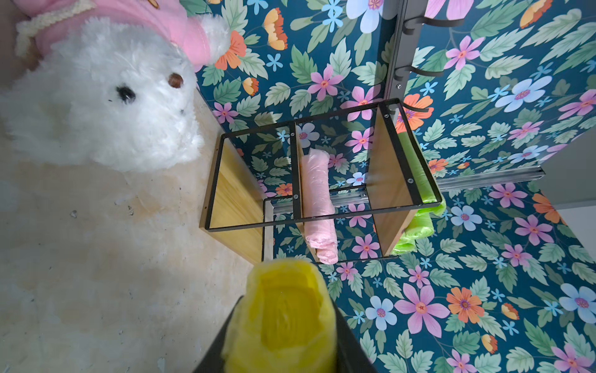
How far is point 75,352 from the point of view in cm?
17.3

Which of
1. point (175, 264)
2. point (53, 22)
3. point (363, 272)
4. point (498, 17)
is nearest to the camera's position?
point (53, 22)

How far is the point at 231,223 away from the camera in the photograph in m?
0.451

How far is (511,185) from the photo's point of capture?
2.421 feet

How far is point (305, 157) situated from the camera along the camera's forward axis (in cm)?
38.7

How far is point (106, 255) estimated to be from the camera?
20.7cm

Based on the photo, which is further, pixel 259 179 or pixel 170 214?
pixel 259 179

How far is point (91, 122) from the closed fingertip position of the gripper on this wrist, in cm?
18.3

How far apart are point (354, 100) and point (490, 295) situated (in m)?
0.677

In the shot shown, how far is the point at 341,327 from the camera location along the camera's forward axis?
2.89 inches

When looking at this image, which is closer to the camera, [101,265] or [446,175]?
[101,265]

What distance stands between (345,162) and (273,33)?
42.4 cm

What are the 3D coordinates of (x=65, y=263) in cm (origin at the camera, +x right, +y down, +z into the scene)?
(-18.7, 5.9, 17.5)

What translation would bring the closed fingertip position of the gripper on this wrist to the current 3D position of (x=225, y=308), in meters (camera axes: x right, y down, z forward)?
(-0.122, 0.167, 0.309)

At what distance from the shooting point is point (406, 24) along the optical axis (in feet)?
1.078

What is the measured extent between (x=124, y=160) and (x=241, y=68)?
0.324 m

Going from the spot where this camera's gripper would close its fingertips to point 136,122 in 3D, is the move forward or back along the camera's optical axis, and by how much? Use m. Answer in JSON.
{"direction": "forward", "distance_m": 0.072}

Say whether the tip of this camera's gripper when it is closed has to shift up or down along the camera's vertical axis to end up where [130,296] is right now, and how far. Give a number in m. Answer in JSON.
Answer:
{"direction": "down", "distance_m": 0.059}

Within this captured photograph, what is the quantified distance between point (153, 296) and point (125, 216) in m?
0.098

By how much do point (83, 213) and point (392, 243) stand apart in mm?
495

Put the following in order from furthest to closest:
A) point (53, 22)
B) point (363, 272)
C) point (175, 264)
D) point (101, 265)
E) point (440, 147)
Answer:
point (363, 272), point (440, 147), point (175, 264), point (101, 265), point (53, 22)

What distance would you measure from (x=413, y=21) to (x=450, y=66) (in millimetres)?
170

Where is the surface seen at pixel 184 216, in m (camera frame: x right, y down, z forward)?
(-0.162, 0.041, 0.325)

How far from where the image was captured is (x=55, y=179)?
0.576ft

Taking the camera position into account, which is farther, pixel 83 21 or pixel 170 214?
pixel 170 214

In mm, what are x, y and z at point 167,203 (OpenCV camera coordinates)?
(-170, 21, 295)

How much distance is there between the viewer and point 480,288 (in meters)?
0.635
